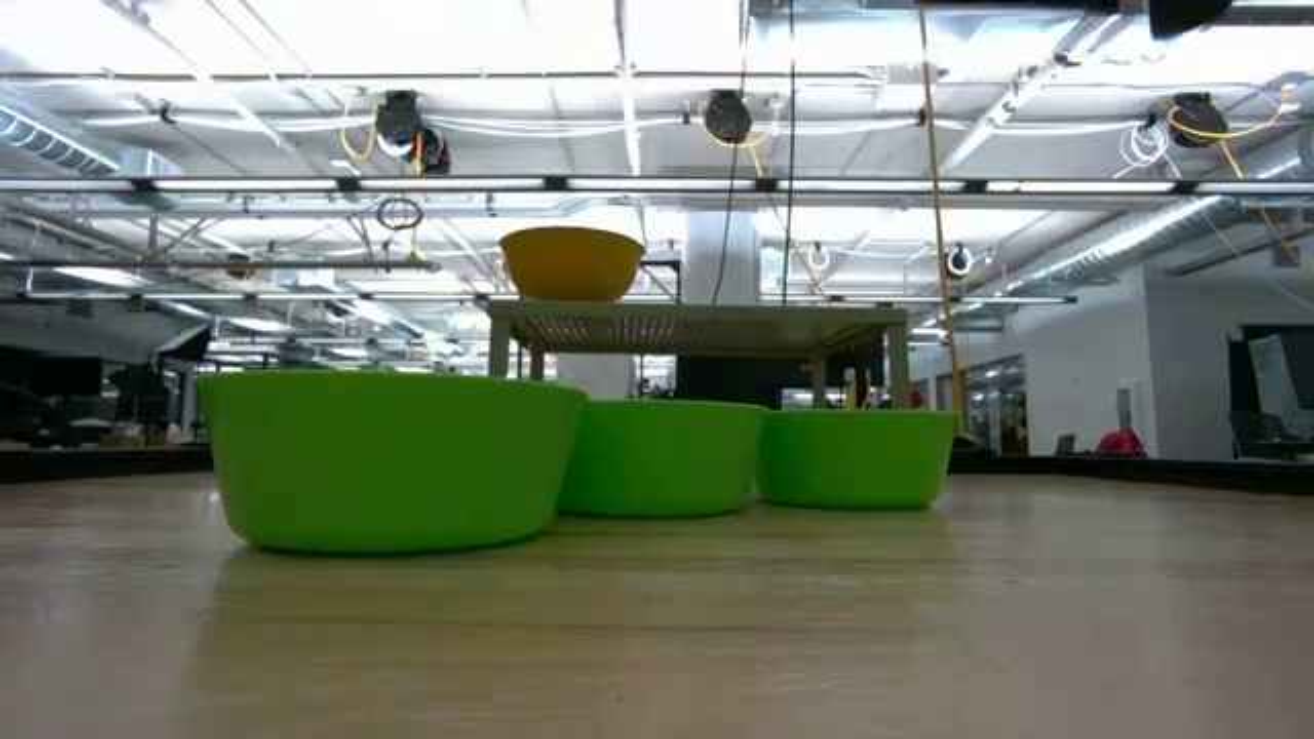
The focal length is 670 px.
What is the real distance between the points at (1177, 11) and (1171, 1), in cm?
0.3
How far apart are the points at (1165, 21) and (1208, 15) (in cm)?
1.0
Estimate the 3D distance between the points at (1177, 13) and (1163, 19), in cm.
0.3
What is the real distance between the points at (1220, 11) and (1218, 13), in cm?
0.1
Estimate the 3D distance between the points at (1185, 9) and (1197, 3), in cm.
0.3
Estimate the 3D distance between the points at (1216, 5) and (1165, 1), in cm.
1.2
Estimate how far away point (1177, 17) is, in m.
0.187
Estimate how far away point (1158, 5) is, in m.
0.187
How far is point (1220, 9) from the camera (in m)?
0.184
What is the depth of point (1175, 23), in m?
0.190
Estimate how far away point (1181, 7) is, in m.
0.185
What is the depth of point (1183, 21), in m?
0.189
